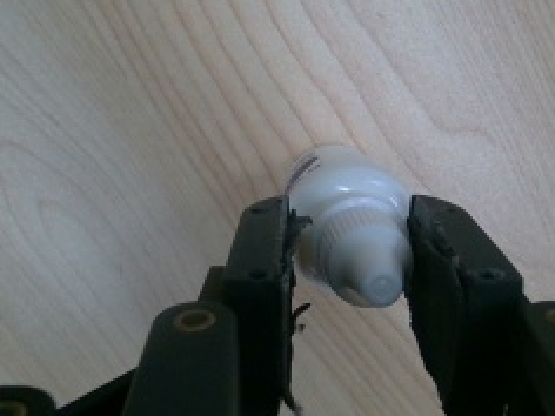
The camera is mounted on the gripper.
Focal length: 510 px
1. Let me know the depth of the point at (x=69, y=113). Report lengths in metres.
About 0.155 metres.
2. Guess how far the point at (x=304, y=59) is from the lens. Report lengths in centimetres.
About 15.1 centimetres.
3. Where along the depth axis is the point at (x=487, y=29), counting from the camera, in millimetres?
About 148 millimetres.
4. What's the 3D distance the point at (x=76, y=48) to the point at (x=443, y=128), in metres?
About 0.111 metres.
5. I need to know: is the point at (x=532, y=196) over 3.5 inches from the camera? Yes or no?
Yes.
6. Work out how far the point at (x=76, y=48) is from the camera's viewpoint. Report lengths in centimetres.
About 15.1 centimetres.
